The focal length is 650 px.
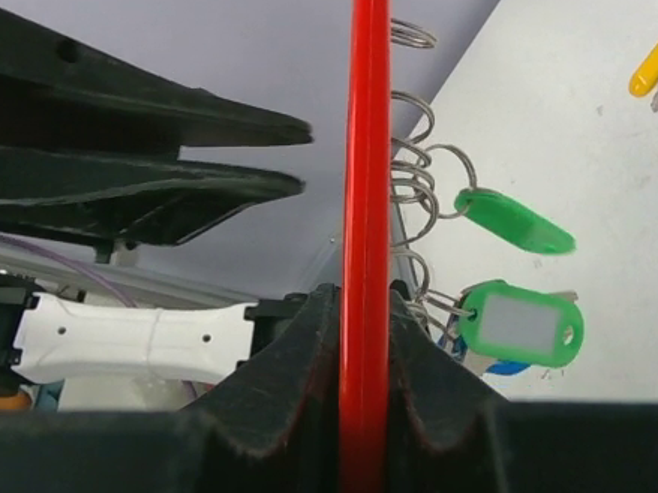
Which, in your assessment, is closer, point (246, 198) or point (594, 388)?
point (246, 198)

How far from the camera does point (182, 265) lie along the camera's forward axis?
88.8cm

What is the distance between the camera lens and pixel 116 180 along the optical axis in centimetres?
21.0

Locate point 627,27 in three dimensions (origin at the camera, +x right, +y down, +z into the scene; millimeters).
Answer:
(217, -159, 452)

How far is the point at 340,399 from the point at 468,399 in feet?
0.06

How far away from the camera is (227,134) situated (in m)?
0.22

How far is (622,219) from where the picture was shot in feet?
1.35

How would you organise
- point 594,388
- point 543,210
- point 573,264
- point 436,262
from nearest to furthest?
1. point 594,388
2. point 573,264
3. point 543,210
4. point 436,262

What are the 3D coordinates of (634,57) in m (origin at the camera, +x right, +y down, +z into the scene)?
(0.215, -0.133, 0.438)

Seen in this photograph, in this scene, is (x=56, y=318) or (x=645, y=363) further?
(x=56, y=318)

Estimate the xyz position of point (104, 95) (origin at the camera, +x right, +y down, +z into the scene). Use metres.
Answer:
(-0.072, -0.049, 0.213)

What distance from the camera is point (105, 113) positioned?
0.22m

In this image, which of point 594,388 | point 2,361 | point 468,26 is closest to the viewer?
point 594,388

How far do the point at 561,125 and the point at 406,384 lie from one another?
1.501 ft

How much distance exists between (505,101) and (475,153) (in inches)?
2.18

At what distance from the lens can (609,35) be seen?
0.47 metres

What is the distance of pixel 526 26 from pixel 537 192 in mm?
177

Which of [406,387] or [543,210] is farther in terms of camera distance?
[543,210]

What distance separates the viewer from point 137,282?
0.87 m

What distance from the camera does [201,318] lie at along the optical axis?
0.54 meters

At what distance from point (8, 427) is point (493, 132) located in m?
0.58

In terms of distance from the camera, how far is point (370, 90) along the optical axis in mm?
93

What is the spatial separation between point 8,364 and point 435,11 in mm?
511
